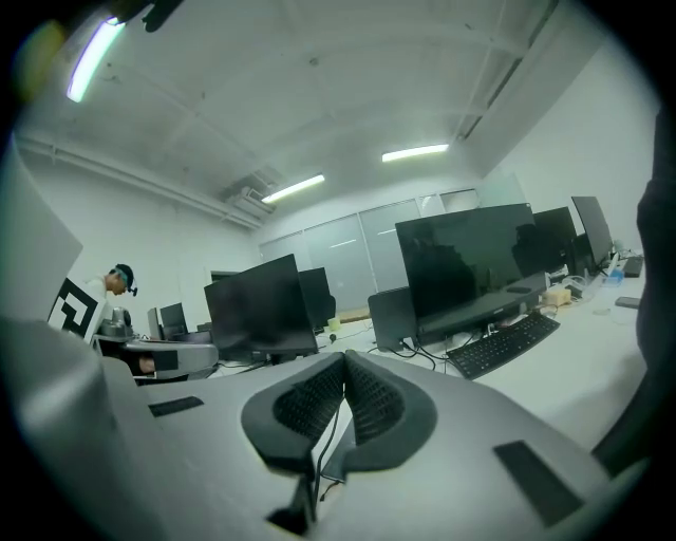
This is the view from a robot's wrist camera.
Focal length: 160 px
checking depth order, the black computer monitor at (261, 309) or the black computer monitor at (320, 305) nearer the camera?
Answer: That's the black computer monitor at (261, 309).
